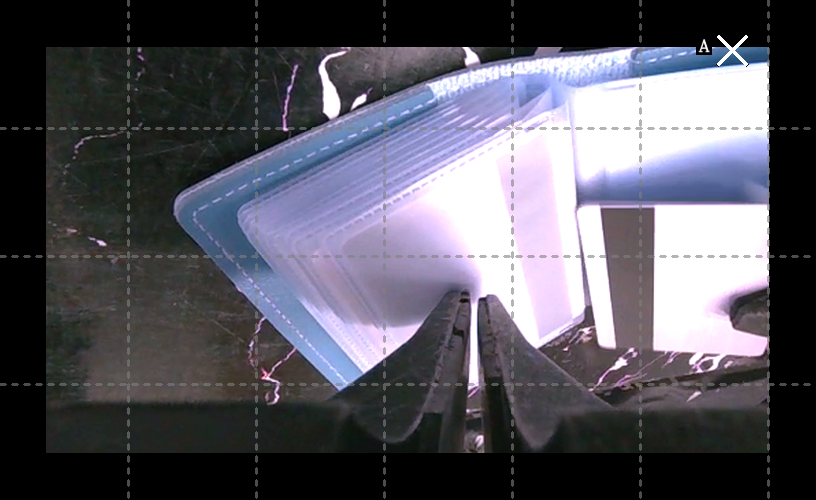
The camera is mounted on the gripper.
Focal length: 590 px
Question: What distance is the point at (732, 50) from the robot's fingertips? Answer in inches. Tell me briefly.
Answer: 3.3 in.

